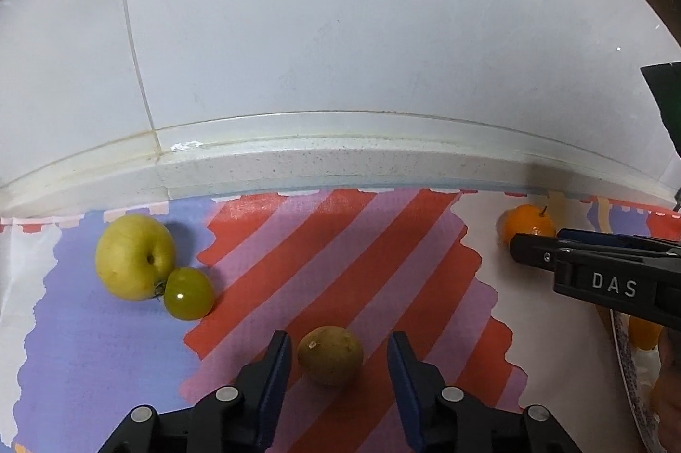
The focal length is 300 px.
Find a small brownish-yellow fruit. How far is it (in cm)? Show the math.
Position in the image: (331, 356)
Opposite edges: (310, 332), (350, 380)
Apparent size = sqrt((350 - 310)**2 + (380 - 332)**2) = 62 px
True size ~ 2.7 cm
Depth = focal length * true size / apparent size = 300 * 2.7 / 62 = 13.1 cm
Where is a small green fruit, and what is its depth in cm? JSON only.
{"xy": [189, 293], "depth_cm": 13.2}
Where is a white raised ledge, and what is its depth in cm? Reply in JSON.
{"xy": [343, 163], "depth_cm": 18.4}
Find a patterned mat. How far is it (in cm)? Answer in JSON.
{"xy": [116, 370], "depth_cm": 12.1}
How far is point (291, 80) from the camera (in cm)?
14.7
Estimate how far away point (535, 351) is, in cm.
14.3
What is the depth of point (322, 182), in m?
0.193
